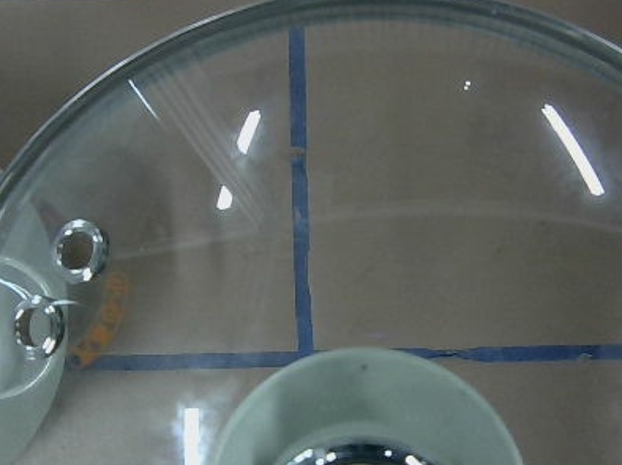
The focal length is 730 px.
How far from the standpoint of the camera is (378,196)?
0.44 m

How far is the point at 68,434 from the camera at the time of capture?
41.3 cm

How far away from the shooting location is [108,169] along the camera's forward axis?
214 millimetres

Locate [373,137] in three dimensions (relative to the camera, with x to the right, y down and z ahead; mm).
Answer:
(36, -55, 428)

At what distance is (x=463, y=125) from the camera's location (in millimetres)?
414

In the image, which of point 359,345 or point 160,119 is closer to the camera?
point 160,119

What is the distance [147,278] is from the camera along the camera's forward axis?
415 millimetres

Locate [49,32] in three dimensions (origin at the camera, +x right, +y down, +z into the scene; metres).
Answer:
(-0.162, -0.124, 0.462)

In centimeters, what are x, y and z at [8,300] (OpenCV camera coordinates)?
(-8.4, 1.9, 20.3)

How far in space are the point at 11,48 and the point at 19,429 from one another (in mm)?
235

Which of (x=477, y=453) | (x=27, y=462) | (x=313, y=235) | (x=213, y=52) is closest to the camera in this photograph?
(x=477, y=453)

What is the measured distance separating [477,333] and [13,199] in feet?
1.08

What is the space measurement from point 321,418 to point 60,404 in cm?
33.7

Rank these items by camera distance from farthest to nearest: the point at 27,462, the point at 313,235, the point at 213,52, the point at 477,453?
1. the point at 313,235
2. the point at 27,462
3. the point at 213,52
4. the point at 477,453

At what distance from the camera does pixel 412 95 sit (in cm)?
41.7

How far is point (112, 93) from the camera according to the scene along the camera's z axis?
0.20 meters

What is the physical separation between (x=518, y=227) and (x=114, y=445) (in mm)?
276

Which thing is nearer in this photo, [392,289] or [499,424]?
[499,424]

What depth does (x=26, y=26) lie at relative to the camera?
462 mm

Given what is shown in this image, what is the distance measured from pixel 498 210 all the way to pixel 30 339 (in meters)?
0.31

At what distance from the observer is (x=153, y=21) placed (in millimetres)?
460

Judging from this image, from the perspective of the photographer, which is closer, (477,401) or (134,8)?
(477,401)

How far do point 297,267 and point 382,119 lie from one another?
104mm
